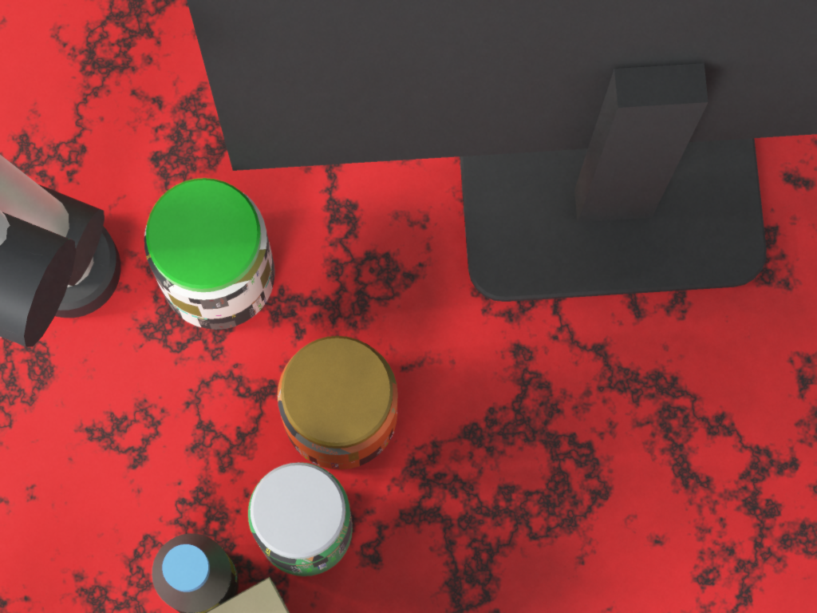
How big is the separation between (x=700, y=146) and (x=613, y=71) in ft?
0.937

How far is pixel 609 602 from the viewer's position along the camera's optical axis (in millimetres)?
1435

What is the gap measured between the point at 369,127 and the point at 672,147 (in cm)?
19.8

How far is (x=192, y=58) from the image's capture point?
1.520 meters

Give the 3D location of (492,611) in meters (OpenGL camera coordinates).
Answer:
(0.060, -0.217, -1.433)

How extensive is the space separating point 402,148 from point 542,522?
0.293m

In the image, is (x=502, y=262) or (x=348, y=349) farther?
(x=502, y=262)

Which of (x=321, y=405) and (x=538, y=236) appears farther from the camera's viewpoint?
(x=538, y=236)

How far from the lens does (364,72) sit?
3.959 feet

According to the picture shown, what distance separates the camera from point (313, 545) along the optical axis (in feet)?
4.340

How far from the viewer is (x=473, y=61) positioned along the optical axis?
1202 millimetres

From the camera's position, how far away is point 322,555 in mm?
1340

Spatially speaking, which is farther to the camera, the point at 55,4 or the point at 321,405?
the point at 55,4

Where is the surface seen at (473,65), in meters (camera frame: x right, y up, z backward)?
(0.039, 0.145, -1.207)

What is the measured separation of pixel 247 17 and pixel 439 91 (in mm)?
182

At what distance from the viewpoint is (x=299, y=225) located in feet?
4.899

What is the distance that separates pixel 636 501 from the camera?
4.761 ft
